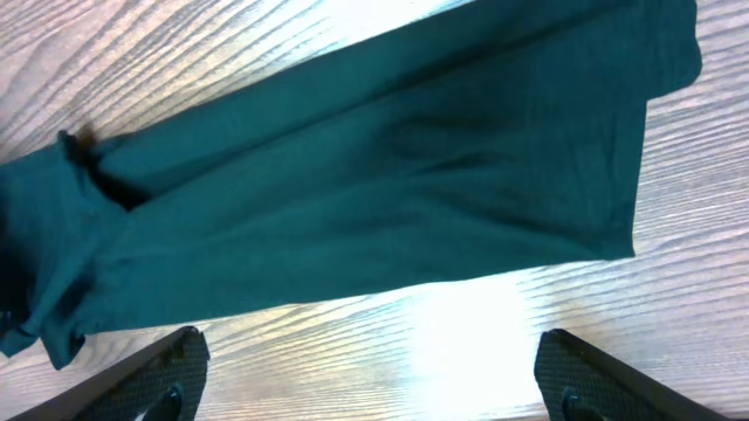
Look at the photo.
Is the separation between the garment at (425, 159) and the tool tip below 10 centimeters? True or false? False.
